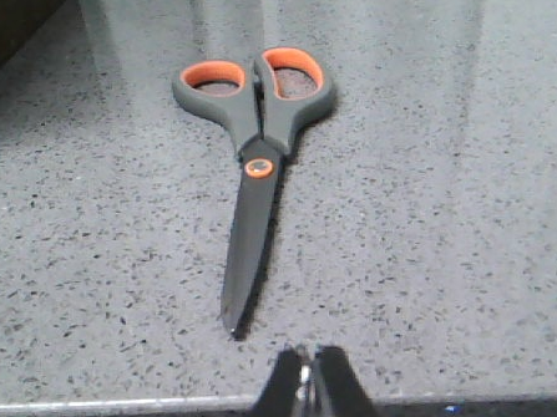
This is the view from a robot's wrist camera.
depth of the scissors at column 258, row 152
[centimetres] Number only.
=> 24.9
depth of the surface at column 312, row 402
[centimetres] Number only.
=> 9.2
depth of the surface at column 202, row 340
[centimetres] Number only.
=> 17.9
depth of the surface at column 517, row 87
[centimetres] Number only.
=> 30.3
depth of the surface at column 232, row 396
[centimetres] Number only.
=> 16.2
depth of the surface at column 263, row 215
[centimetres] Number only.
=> 21.7
